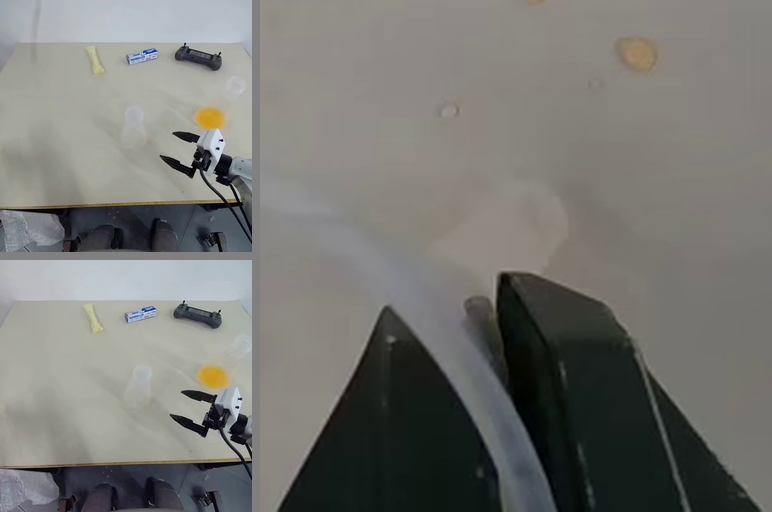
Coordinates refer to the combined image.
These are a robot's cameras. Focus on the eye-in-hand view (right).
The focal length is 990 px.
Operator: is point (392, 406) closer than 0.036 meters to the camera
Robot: No
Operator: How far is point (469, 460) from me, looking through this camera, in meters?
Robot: 0.067
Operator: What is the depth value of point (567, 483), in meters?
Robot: 0.065
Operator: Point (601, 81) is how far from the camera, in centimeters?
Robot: 13.0
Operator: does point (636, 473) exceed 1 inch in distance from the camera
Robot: Yes
